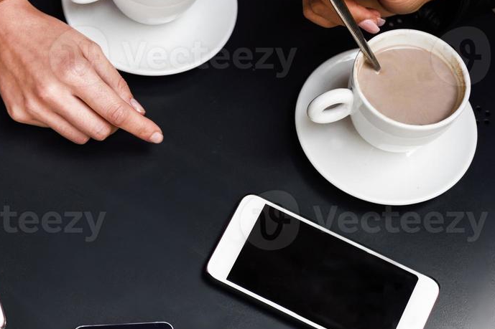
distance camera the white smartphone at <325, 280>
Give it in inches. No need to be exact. 34
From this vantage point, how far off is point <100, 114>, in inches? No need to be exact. 35
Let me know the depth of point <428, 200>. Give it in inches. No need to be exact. 35
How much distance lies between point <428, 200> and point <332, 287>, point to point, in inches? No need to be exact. 4
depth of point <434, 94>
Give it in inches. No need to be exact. 35
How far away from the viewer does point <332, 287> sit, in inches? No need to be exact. 34
